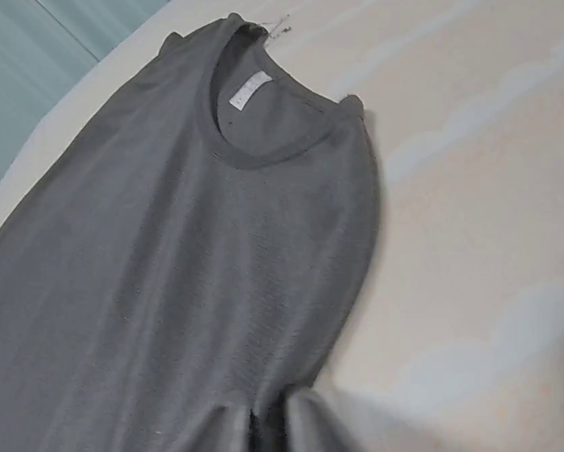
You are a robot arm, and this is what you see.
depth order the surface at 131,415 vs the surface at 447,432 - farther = The surface at 131,415.
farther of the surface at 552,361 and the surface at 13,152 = The surface at 13,152.
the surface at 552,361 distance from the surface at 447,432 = 3.1cm.
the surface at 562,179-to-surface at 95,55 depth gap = 130.0cm.
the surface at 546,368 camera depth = 7.1cm.
